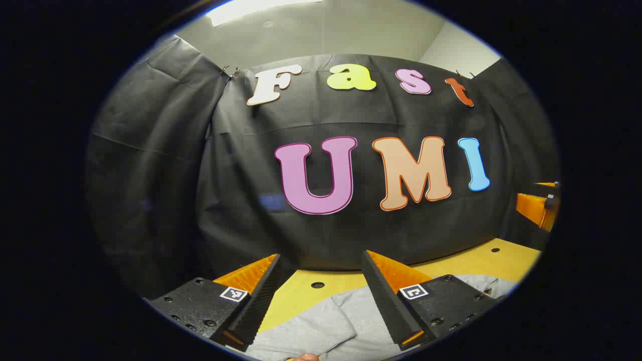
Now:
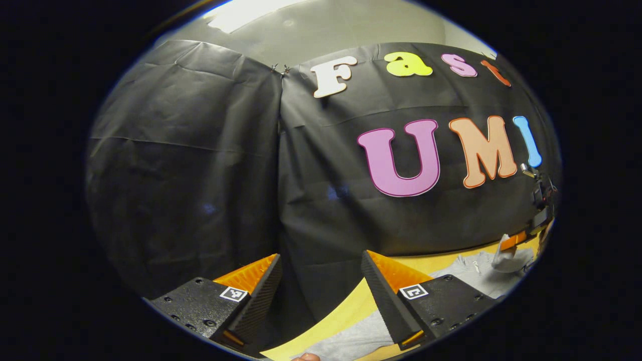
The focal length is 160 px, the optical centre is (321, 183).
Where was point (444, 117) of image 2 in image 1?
[370, 135]
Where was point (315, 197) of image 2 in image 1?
[230, 206]
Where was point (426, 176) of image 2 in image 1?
[337, 196]
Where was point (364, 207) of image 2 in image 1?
[274, 221]
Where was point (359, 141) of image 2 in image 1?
[276, 154]
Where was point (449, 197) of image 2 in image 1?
[366, 218]
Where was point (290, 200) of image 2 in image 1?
[207, 207]
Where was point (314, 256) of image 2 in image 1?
[230, 266]
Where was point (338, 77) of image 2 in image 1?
[276, 85]
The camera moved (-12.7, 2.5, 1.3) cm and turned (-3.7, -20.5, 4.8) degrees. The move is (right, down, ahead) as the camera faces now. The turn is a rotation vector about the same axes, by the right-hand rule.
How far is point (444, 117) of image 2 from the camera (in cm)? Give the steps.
In image 1: (370, 135)
Lens distortion: too large to triangulate
Depth by eye ~ 46.2 cm
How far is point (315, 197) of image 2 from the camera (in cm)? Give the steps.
In image 1: (230, 206)
Lens distortion: too large to triangulate
Depth by eye ~ 72.0 cm
